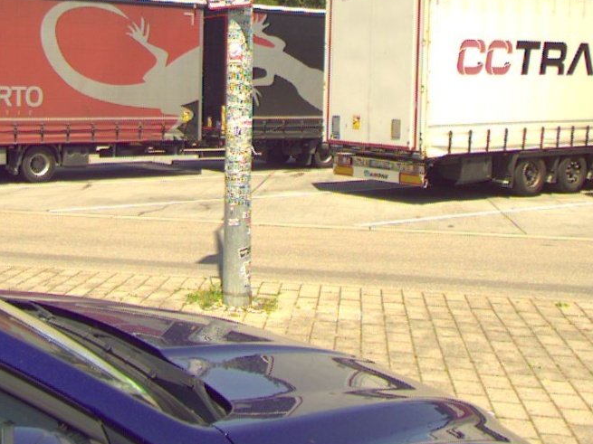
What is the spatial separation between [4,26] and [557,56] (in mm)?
11175

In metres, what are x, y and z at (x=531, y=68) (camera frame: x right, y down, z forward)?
(4.43, -2.91, 18.35)

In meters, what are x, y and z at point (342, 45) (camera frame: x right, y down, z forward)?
(0.84, -3.32, 17.66)

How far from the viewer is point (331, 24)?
17807 millimetres

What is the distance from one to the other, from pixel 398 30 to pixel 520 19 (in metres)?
2.87

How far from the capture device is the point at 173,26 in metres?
20.2

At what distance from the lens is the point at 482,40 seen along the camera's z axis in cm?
1739

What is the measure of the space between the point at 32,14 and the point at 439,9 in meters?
8.14

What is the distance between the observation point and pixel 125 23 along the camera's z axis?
63.6 feet

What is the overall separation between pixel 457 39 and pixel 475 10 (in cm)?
73

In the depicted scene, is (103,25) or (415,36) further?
(103,25)

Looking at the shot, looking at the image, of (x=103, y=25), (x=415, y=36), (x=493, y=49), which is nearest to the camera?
(x=415, y=36)

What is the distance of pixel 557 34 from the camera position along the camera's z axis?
1881 centimetres

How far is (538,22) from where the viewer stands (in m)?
18.4

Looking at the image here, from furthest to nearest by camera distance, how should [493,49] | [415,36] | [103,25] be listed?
[103,25], [493,49], [415,36]

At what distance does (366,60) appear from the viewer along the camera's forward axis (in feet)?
56.7

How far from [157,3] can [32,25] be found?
325cm

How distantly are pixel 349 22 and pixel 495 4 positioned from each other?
8.75ft

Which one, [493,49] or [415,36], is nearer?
[415,36]

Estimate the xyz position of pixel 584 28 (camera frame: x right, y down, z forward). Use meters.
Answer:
(5.71, -3.84, 19.36)

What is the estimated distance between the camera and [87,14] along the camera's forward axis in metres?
18.7

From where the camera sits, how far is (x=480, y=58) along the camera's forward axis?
686 inches
